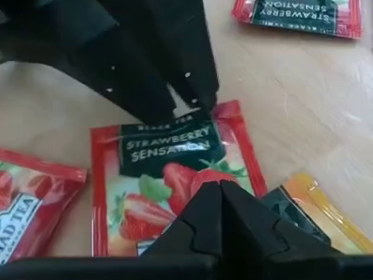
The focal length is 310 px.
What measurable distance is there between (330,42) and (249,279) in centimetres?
12.2

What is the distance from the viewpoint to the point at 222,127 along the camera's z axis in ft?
0.414

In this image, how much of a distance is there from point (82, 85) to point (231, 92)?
7.2cm

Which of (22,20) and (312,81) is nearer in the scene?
(22,20)

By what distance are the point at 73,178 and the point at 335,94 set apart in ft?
0.376

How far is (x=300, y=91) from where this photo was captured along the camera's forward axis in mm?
133

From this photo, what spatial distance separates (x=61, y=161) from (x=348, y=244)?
0.111 m

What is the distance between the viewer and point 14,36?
117 millimetres

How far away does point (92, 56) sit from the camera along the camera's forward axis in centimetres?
12.4

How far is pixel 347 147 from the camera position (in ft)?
0.380

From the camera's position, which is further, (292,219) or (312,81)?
(312,81)

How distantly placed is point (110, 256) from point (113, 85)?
6.8 cm

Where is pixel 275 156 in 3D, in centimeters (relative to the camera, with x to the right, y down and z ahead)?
(3.4, 0.6, 11.7)

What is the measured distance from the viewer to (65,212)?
11.6 cm

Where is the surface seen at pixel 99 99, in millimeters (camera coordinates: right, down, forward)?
(-40, -19, 142)

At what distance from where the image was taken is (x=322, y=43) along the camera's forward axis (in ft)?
0.480

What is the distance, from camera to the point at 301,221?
10.2cm

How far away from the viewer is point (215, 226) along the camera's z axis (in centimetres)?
7.2

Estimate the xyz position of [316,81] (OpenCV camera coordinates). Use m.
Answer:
(0.058, -0.026, 0.134)

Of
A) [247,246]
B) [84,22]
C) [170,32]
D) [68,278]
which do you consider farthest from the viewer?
[84,22]

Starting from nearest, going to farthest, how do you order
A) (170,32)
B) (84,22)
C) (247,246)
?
(247,246)
(170,32)
(84,22)

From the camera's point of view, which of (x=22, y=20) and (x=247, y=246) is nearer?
(x=247, y=246)

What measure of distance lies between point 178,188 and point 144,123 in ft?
0.109
